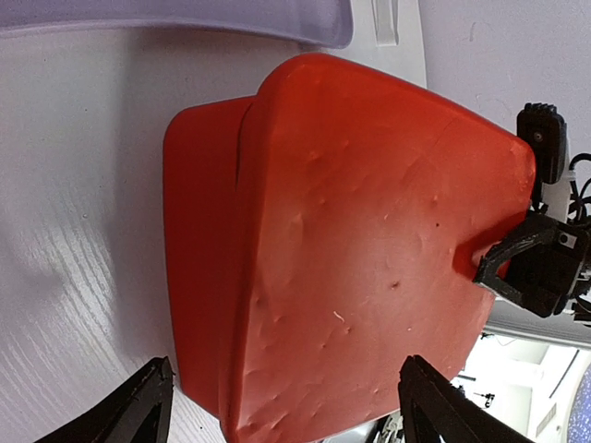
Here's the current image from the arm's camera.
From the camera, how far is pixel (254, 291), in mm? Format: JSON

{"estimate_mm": 104}

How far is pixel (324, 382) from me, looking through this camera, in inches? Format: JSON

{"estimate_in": 5.1}

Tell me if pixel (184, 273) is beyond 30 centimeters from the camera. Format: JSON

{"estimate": false}

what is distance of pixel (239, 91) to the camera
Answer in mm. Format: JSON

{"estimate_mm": 177}

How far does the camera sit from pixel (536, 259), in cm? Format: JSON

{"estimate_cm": 17.2}

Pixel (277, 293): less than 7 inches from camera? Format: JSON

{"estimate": true}

